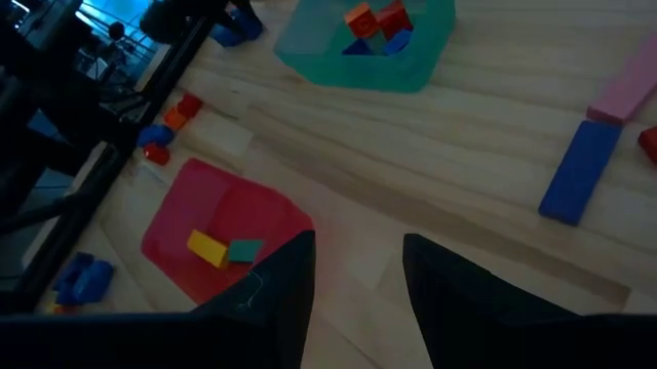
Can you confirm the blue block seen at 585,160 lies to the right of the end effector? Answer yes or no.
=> yes
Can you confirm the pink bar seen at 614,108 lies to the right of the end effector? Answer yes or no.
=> yes
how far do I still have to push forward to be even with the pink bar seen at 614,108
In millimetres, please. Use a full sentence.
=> The forward offset of the pink bar seen at 614,108 from the gripper's fingertips along the tool axis is 150 mm.
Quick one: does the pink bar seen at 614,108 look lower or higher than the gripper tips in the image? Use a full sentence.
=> In the image, the pink bar seen at 614,108 appears higher than the gripper tips.
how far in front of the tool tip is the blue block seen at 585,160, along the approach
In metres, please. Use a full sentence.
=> The gripper's remaining advance to be level with the blue block seen at 585,160 is 0.134 m.
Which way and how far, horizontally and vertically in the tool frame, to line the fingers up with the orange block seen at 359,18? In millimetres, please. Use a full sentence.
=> The sideways and vertical offset from the gripper's axis to the orange block seen at 359,18 is 21 mm right and 105 mm up.
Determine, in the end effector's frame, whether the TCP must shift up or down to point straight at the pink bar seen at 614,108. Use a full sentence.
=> In the gripper frame, the vertical direction toward the pink bar seen at 614,108 is up.
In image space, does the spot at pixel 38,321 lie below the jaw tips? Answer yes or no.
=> Yes.
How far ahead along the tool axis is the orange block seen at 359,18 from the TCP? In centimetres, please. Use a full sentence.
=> The axial distance from the jaws to the orange block seen at 359,18 is 34.7 cm.
